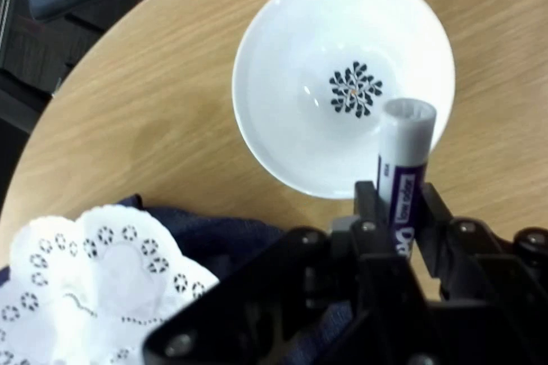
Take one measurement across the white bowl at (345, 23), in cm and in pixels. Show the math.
True size ≈ 14.9 cm
Edge pixels: (244, 138), (438, 19)
Apparent size = √((438 − 244)² + (138 − 19)²) = 228 px
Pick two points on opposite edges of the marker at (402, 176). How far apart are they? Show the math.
True size ≈ 1.6 cm
Edge pixels: (378, 173), (423, 180)
Apparent size = √((423 − 378)² + (180 − 173)²) = 46 px
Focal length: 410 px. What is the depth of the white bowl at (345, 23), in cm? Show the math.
Depth = focal length × true size ÷ apparent size = 410 × 14.9 ÷ 228 = 26.8 cm
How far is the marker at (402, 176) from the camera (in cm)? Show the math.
Depth = focal length × true size ÷ apparent size = 410 × 1.6 ÷ 46 = 14.3 cm
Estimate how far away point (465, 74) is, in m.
0.307
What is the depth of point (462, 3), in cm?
30.0
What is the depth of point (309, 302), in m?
0.122
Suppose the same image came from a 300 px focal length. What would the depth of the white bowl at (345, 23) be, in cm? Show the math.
Depth = focal length × true size ÷ apparent size = 300 × 14.9 ÷ 228 = 19.6 cm
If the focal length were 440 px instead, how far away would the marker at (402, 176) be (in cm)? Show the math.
Depth = focal length × true size ÷ apparent size = 440 × 1.6 ÷ 46 = 15.3 cm
